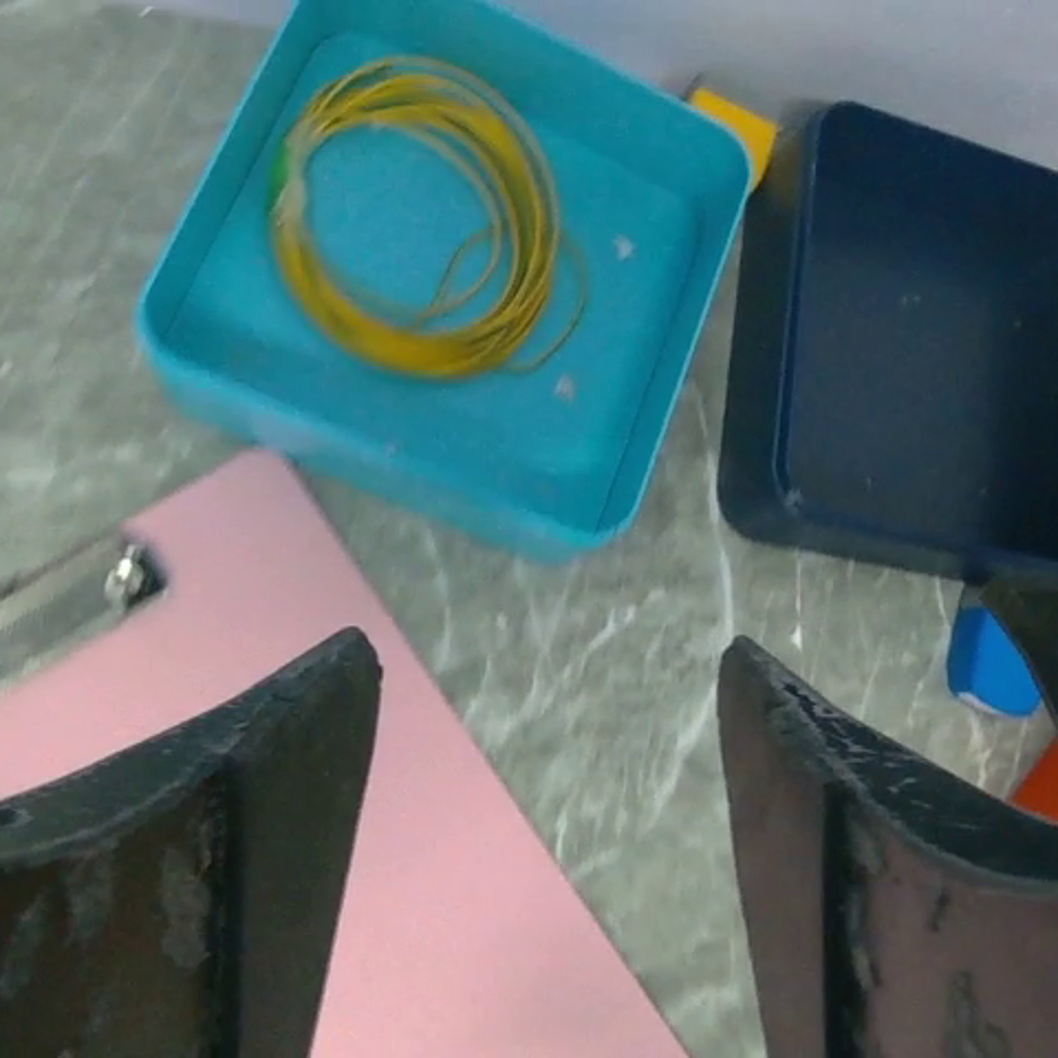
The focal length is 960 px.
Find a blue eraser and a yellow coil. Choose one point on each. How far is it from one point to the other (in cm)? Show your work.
Blue eraser: at (992, 682), depth ≈ 42.2 cm
Yellow coil: at (413, 98), depth ≈ 39.4 cm
Offset in the image plane ≈ 35.4 cm
Depth offset = 42.2 − 39.4 = 2.8 cm
Distance = √(offset in the image plane² + depth offset²) = √(35.4² + 2.8²) = 35.5 cm
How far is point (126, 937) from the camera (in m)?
0.066
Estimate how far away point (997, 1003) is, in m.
0.055
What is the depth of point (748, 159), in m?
0.381
